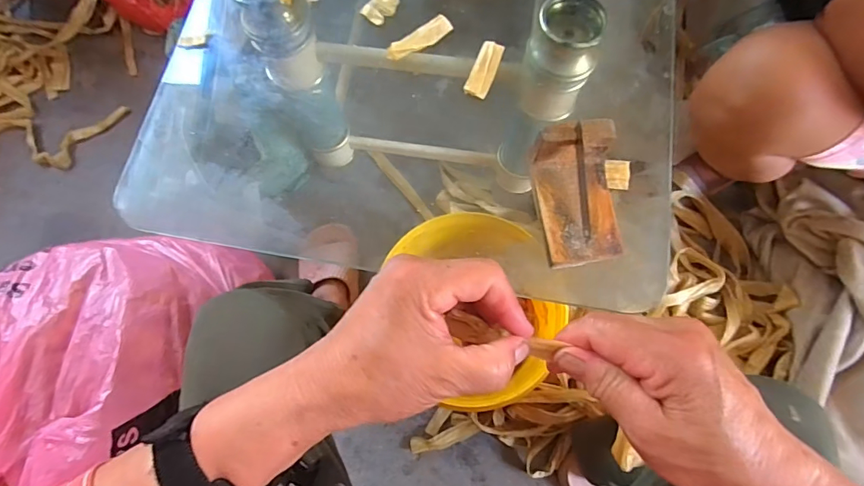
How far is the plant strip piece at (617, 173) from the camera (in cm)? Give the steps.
Edge pixels: (617, 159), (617, 190)
Actual span ≈ 2.8 cm
Apparent span = 190 - 159 = 31 px
Focal length ≈ 460 px
Distance = focal length · actual span / apparent span = 460 · 2.8 / 31 = 41.5 cm
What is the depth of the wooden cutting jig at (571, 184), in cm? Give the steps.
Edge pixels: (572, 120), (581, 265)
Actual span ≈ 11.8 cm
Apparent span = √((581 - 572)² + (265 - 120)²) = 145 px
Distance = focal length · actual span / apparent span = 460 · 11.8 / 145 = 37.4 cm
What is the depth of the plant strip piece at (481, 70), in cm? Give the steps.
Edge pixels: (495, 42), (471, 96)
Actual span ≈ 5.7 cm
Apparent span = √((495 - 471)² + (96 - 42)²) = 59 px
Distance = focal length · actual span / apparent span = 460 · 5.7 / 59 = 44.4 cm
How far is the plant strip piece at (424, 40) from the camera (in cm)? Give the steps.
Edge pixels: (388, 58), (449, 21)
Actual span ≈ 7.1 cm
Apparent span = √((449 - 388)² + (58 - 21)²) = 71 px
Distance = focal length · actual span / apparent span = 460 · 7.1 / 71 = 46.0 cm
